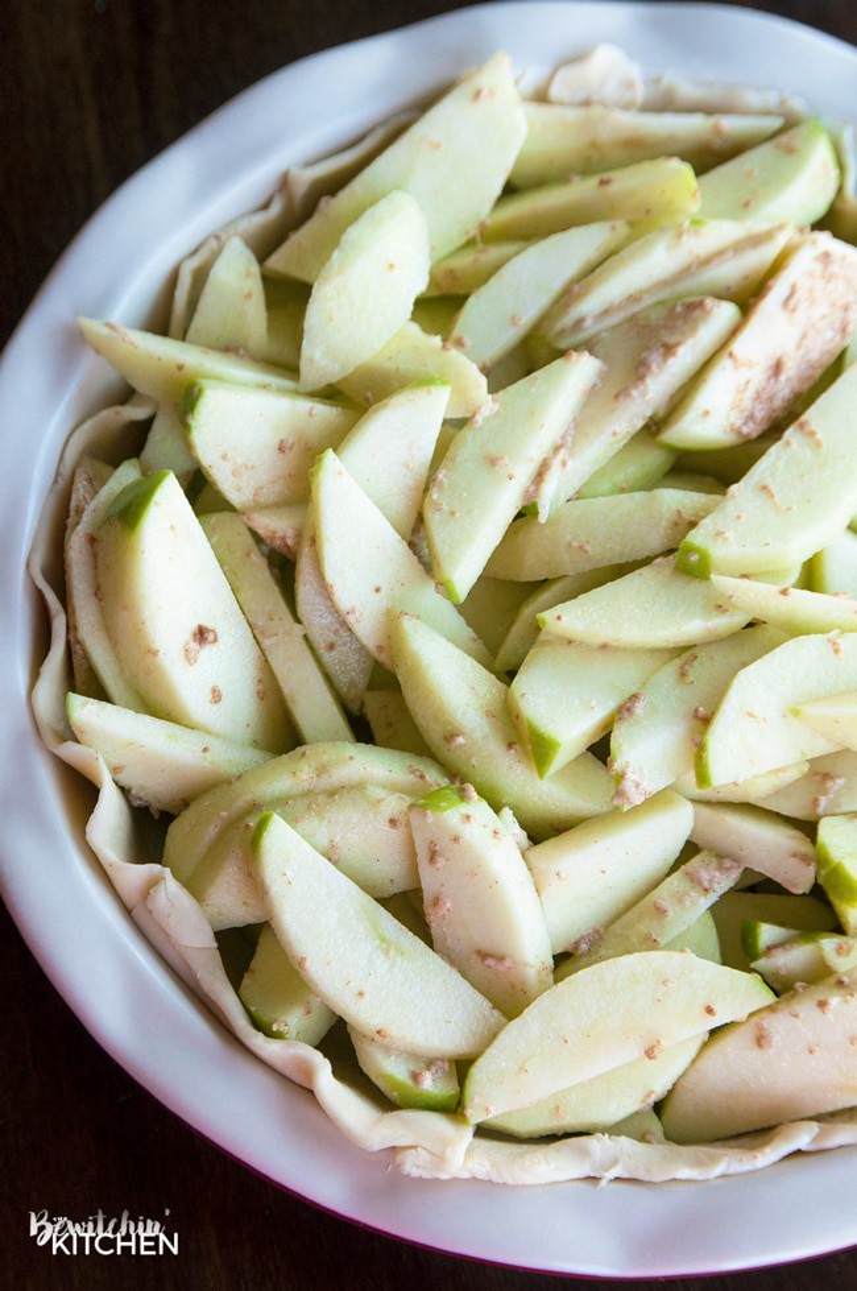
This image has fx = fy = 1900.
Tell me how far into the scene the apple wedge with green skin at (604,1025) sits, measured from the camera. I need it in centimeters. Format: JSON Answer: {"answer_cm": 42.3}
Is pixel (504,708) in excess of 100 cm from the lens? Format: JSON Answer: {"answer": false}
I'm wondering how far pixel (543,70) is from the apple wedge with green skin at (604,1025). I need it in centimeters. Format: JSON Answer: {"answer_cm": 23.9}
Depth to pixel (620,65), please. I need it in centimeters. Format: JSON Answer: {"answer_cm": 48.1}
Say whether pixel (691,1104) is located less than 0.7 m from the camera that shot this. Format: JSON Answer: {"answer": true}
